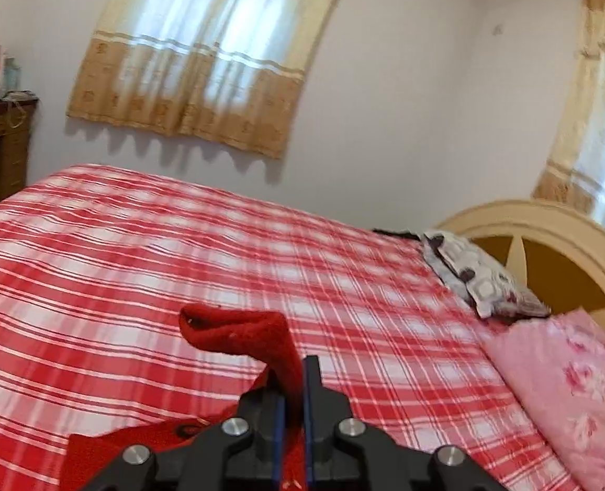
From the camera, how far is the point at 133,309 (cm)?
46.4
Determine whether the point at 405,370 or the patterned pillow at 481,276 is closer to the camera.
point at 405,370
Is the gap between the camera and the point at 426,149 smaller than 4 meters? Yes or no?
Yes.
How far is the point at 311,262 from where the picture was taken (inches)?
35.1
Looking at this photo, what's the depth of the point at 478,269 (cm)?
108.0
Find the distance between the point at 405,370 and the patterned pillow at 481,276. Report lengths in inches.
26.5
